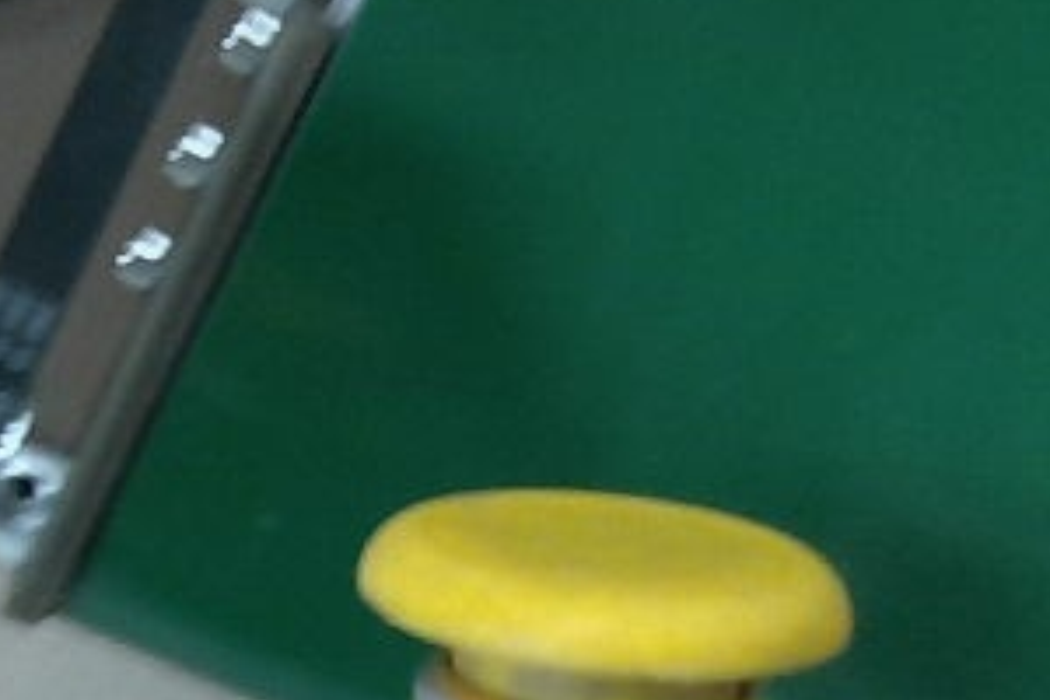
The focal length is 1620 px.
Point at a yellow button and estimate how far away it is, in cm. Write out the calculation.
Position in the image: (551, 593)
Opposite edges: (363, 588), (849, 619)
Apparent span = √((849 − 363)² + (619 − 588)²) = 487 px
Actual span ≈ 4.5 cm
Distance = focal length × actual span / apparent span = 1620 × 4.5 / 487 = 15.0 cm
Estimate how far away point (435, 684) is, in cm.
14.8
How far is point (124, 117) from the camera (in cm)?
19.9
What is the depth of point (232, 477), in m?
0.20
